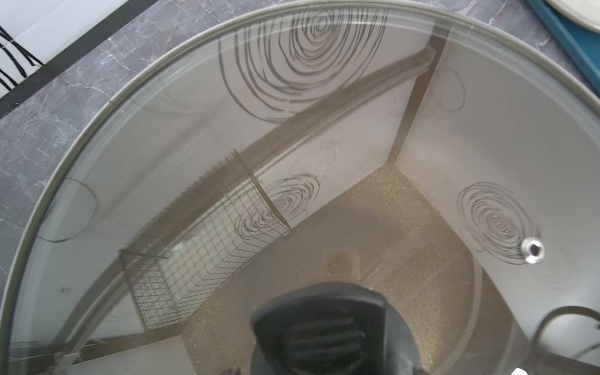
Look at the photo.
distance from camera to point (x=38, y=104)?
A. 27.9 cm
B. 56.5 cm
A
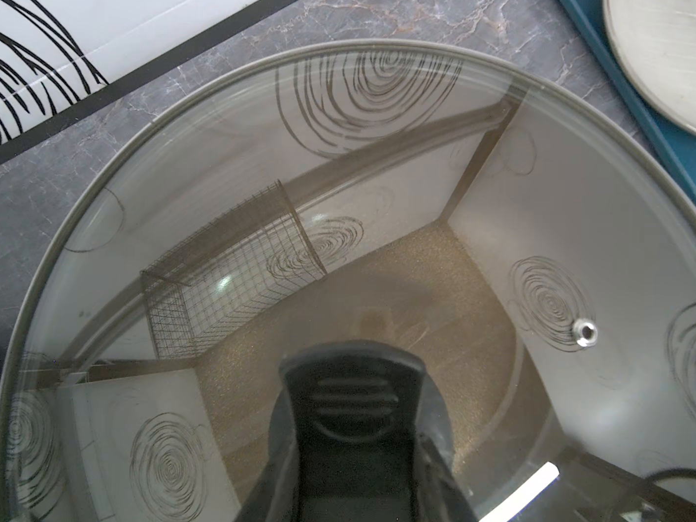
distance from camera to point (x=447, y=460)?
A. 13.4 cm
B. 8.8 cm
B
